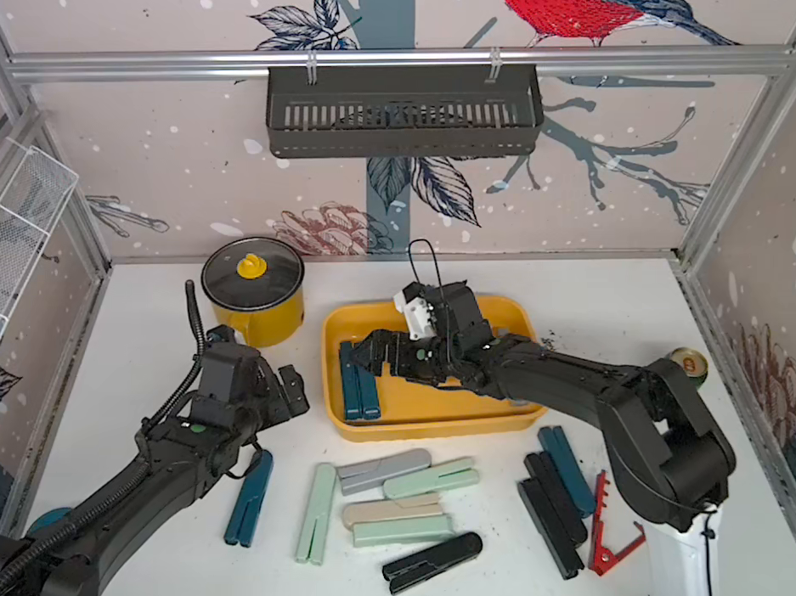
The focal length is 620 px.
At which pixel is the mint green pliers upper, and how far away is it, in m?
(464, 470), 0.923 m
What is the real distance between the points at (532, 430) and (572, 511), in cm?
14.3
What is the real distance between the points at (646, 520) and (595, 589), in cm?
33.1
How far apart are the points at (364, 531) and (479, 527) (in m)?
0.17
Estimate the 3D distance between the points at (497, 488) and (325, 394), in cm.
29.4
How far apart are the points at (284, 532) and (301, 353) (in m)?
0.32
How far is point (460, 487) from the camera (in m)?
0.92
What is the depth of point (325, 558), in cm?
86.2
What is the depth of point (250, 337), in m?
0.99
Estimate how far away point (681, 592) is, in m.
0.60
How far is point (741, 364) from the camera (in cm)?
111.4
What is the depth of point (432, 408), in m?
1.01
